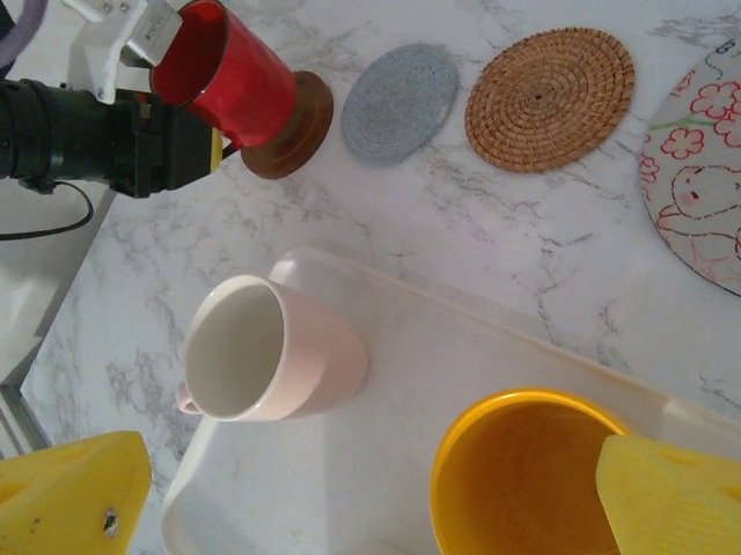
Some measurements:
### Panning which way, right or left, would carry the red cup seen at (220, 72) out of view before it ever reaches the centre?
right

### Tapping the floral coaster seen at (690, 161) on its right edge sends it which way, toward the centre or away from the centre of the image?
toward the centre

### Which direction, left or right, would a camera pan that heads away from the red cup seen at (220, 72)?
right

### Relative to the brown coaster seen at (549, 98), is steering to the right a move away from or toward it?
toward

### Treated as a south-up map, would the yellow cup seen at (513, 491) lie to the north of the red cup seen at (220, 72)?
yes

